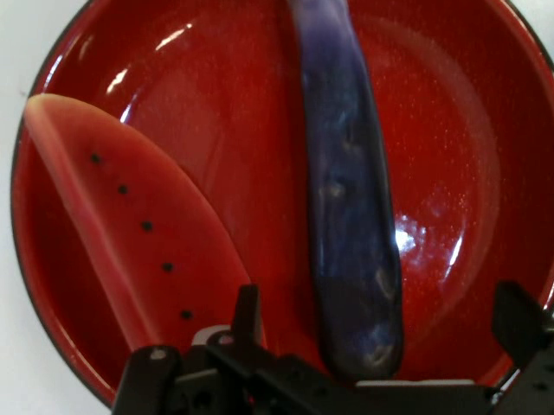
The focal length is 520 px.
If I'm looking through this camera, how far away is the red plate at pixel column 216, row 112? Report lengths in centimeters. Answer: Approx. 26.3cm.
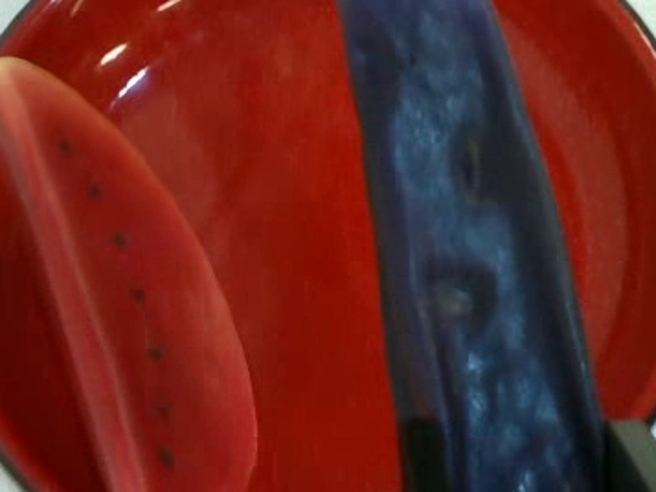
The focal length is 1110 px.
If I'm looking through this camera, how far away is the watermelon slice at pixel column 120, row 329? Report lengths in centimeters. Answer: Approx. 30.1cm.
